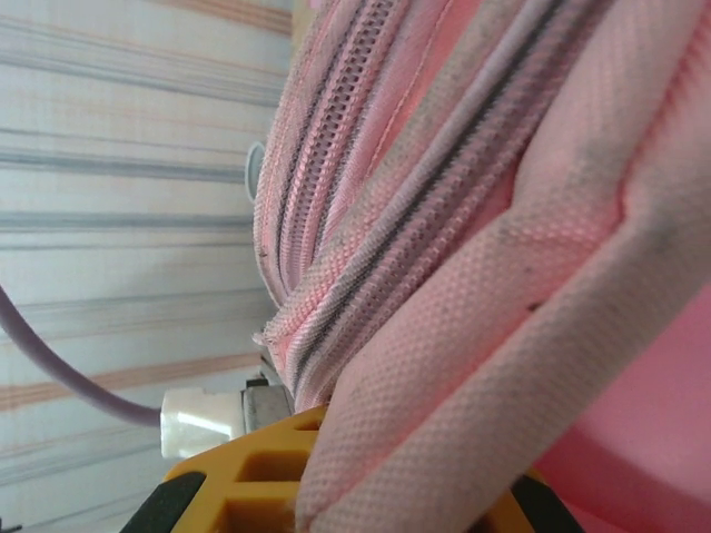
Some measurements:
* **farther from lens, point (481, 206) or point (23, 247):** point (23, 247)
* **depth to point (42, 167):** 20.6 in
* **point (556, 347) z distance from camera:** 2.2 in
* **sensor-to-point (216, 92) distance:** 24.0 in
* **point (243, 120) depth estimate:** 25.1 in
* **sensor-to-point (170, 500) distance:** 2.2 in
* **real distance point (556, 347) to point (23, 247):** 25.3 in
